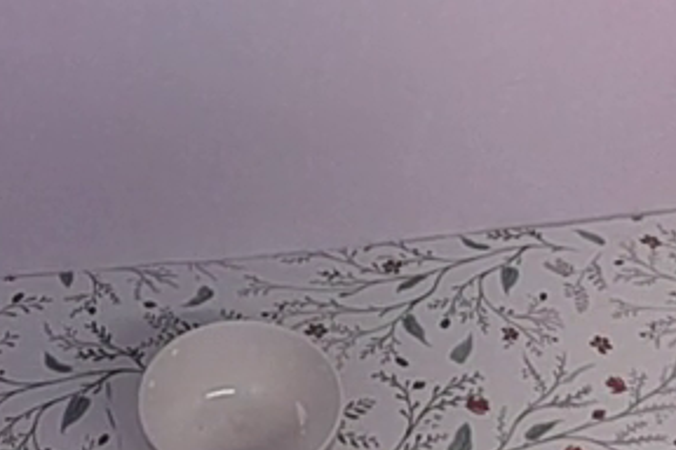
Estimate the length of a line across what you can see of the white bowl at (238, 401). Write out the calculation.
Real span: about 11.5 cm
Edges: (139, 410), (341, 410)
Apparent span = 341 - 139 = 202 px
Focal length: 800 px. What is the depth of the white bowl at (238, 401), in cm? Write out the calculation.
Distance = focal length * real span / apparent span = 800 * 11.5 / 202 = 45.5 cm
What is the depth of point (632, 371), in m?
0.54
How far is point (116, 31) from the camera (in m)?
0.49
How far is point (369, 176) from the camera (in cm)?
60.3
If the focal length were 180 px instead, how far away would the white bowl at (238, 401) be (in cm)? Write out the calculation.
Distance = focal length * real span / apparent span = 180 * 11.5 / 202 = 10.2 cm
